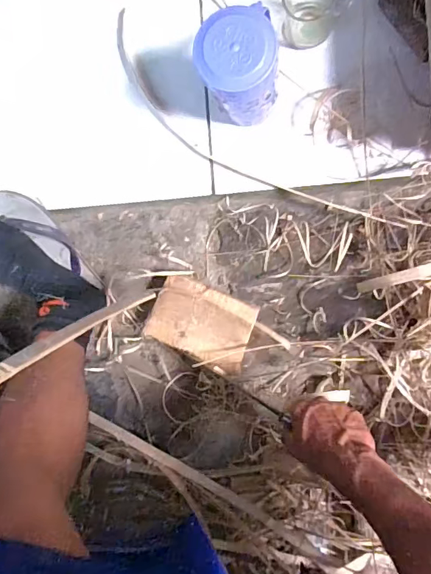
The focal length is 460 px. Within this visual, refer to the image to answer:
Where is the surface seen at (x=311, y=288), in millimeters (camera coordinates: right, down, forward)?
(155, 1, 731)

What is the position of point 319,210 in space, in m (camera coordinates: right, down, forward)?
(0.165, -0.121, 0.717)

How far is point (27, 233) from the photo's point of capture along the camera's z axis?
2.421 feet

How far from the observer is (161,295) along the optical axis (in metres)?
0.736

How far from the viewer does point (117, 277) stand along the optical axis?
2.504 ft

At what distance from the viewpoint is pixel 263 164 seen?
70.2 cm

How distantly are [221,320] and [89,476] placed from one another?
0.380 meters

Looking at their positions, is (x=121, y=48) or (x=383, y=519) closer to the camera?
(x=383, y=519)

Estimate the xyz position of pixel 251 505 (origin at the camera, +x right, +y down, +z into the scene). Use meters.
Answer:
(0.061, 0.359, 0.762)

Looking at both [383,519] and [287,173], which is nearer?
[383,519]

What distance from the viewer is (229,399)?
0.767 metres

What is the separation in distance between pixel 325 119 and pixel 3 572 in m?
0.651

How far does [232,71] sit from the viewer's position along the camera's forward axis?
21.32 inches

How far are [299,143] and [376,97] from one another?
0.129 metres

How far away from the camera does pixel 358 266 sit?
71.1cm

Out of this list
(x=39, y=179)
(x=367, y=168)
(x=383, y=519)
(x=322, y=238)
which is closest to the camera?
(x=383, y=519)

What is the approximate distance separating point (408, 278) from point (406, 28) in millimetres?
359

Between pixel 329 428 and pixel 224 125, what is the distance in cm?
46.8

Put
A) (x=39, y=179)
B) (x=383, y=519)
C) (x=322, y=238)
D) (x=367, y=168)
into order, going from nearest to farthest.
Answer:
(x=383, y=519)
(x=367, y=168)
(x=322, y=238)
(x=39, y=179)

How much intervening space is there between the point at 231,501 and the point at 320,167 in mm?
562

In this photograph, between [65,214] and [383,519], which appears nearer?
[383,519]

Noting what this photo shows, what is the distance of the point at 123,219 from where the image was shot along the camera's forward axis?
0.782 m

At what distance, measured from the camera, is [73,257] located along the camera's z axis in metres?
0.781
